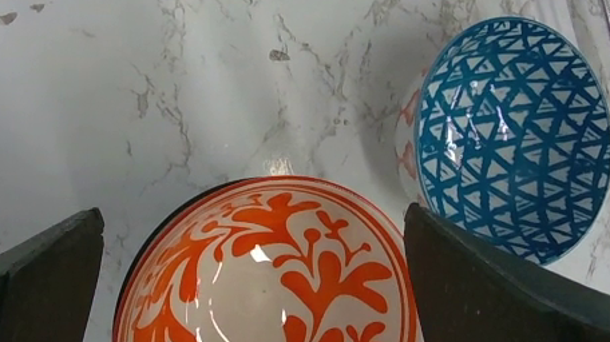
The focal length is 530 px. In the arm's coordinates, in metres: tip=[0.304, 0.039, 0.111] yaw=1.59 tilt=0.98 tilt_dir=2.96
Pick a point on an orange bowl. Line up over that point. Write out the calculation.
Orange bowl: at (262, 326)
Where the gripper would land: (220, 214)
Offset right in the picture ≈ 0.026 m
Offset up in the picture ≈ -0.050 m
Picture right, in the arm's axes = (cos(yaw), sin(yaw)) = (cos(1.59), sin(1.59)) = (-0.019, 1.000)
Picture up, in the arm's axes = (-sin(yaw), cos(yaw)) = (-1.000, -0.019)
Move = offset right × picture right + offset up × picture up = 0.026 × (-0.019, 1.000) + (-0.050) × (-1.000, -0.019) = (0.050, 0.027) m
Target = tip + move = (0.304, 0.039) + (0.050, 0.027) = (0.354, 0.066) m
Distance to move = √(0.050² + 0.027²) = 0.057 m
Already lined up (within 0.02 m)? 0.057 ≥ 0.02, so no
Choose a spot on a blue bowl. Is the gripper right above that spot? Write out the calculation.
Blue bowl: at (510, 138)
Where the gripper would land: (220, 214)
Offset right in the picture ≈ 0.176 m
Offset up in the picture ≈ 0.038 m
Picture right, in the arm's axes = (cos(yaw), sin(yaw)) = (cos(1.59), sin(1.59)) = (-0.019, 1.000)
Picture up, in the arm's axes = (-sin(yaw), cos(yaw)) = (-1.000, -0.019)
Move = offset right × picture right + offset up × picture up = 0.176 × (-0.019, 1.000) + 0.038 × (-1.000, -0.019) = (-0.041, 0.175) m
Target = tip + move = (0.304, 0.039) + (-0.041, 0.175) = (0.263, 0.214) m
Distance to move = √((-0.041)² + 0.175²) = 0.180 m
Lined up (within 0.02 m)? 0.180 ≥ 0.02, so no
